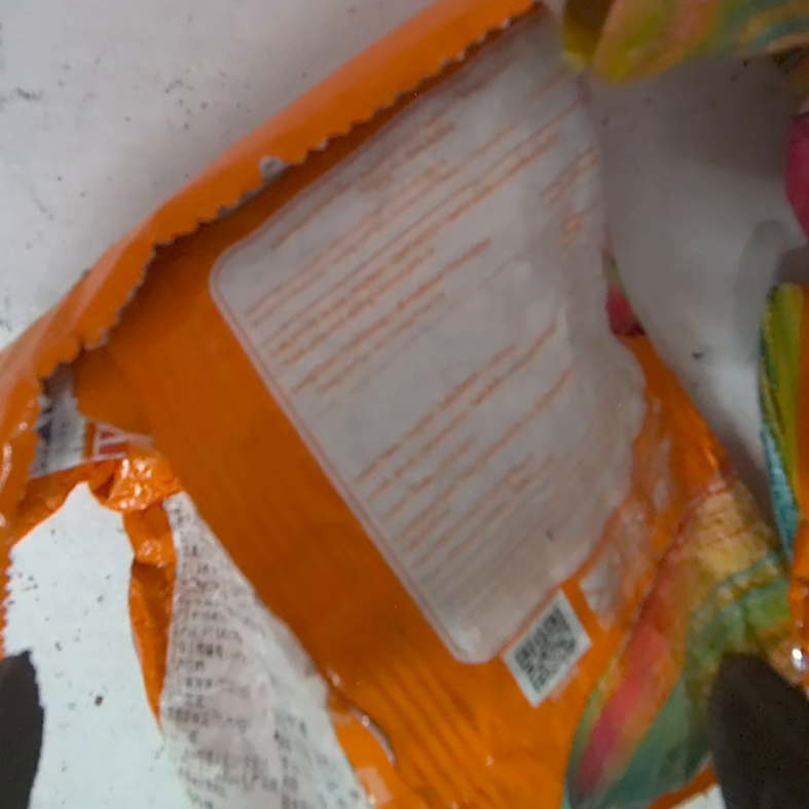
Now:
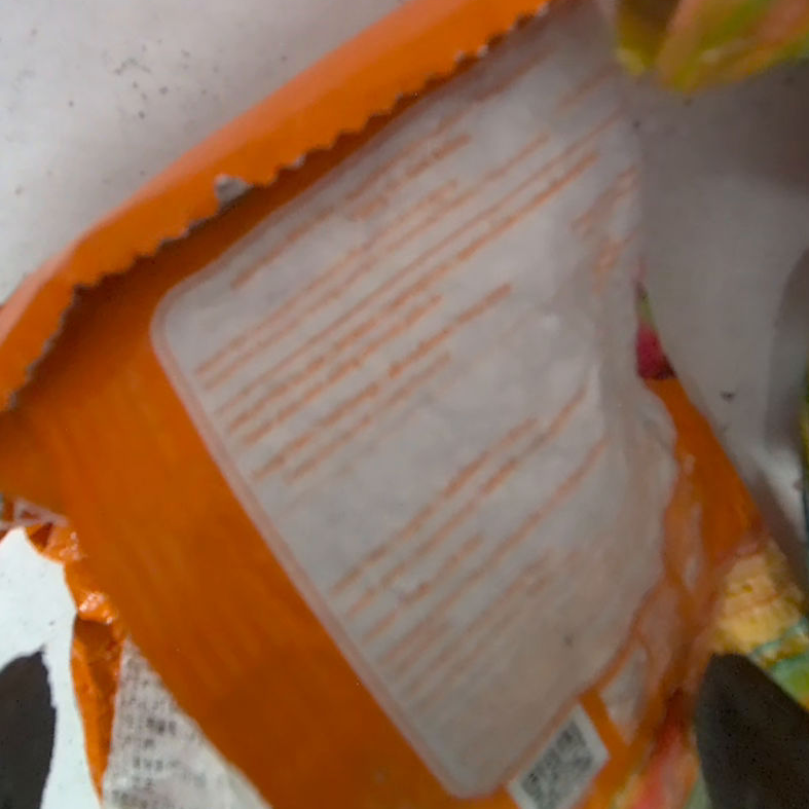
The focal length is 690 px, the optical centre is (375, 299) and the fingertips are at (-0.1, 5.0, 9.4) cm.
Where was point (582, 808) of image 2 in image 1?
[569, 687]
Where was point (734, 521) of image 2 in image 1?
[704, 462]
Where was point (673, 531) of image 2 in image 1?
[642, 458]
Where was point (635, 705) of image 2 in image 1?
[611, 599]
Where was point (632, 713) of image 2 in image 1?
[609, 606]
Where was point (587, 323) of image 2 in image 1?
[555, 273]
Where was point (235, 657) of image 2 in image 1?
[281, 533]
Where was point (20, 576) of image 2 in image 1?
[80, 534]
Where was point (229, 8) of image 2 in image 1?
[258, 35]
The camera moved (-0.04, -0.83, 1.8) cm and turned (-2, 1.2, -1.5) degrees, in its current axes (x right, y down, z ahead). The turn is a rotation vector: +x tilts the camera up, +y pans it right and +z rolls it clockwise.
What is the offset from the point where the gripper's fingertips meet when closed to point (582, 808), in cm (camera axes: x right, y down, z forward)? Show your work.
Same point in image 1: (569, 687)
Lens distortion: small
Without the rotation = (569, 687) rotated by (2, -1.2, 1.5) degrees = (540, 659)
Shift in y = 659 - 808 = -149 px
Pixels from centre = 659 - 299 = 360 px
Depth = (focal length · move down - pixels from centre · move ahead) / shift = (690 · (-0.83) - 360 · 1.8) / (-149) = (-572.7 - 648) / (-149) = -1220.7 / (-149) = 8.2 cm
Right of the camera ≈ 2.5 cm
Down from the camera ≈ 5.6 cm
Offset = (right, down, depth) - fingertips = (2.5, 5.6, 8.2) - (-0.1, 5.0, 9.4) = (2.6, 0.6, -1.2) cm
Between the fingers? maybe
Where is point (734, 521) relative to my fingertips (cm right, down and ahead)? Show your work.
Same point in image 1: (704, 462)
Lens distortion: small
Without the rotation = (704, 462) rotated by (2, -1.2, 1.5) degrees = (680, 444)
Shift in y = 444 - 521 = -77 px
Pixels from centre = 444 - 299 = 145 px
Depth = (focal length · move down - pixels from centre · move ahead) / shift = (690 · (-0.83) - 145 · 1.8) / (-77) = (-572.7 - 261) / (-77) = -833.7 / (-77) = 10.8 cm
Right of the camera ≈ 5.6 cm
Down from the camera ≈ 3.2 cm
Offset = (right, down, depth) - fingertips = (5.6, 3.2, 10.8) - (-0.1, 5.0, 9.4) = (5.7, -1.8, 1.4) cm
Between the fingers? no
